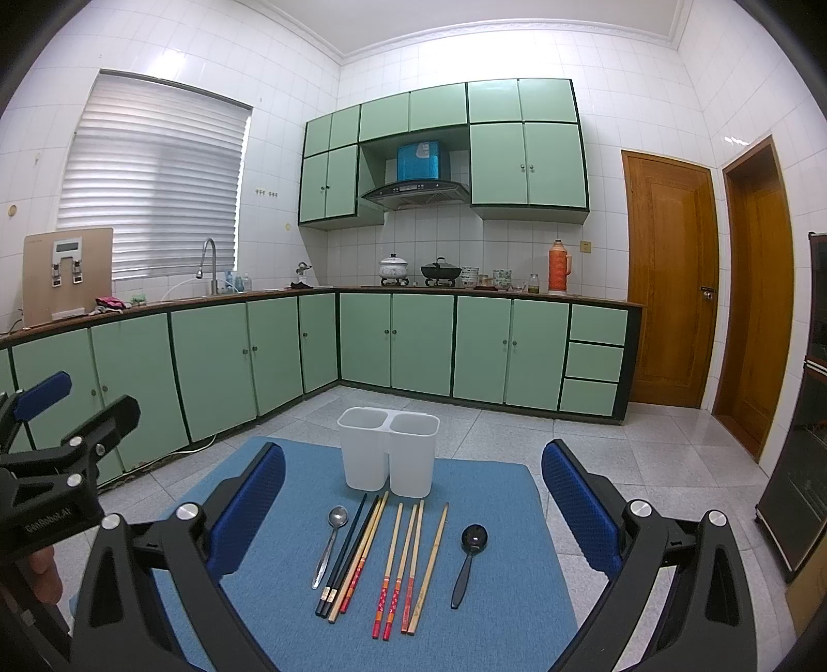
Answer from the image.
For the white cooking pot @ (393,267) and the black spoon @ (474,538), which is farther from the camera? The white cooking pot
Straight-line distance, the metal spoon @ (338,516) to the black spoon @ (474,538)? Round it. 0.20 metres
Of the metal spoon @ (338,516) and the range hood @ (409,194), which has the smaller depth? The metal spoon
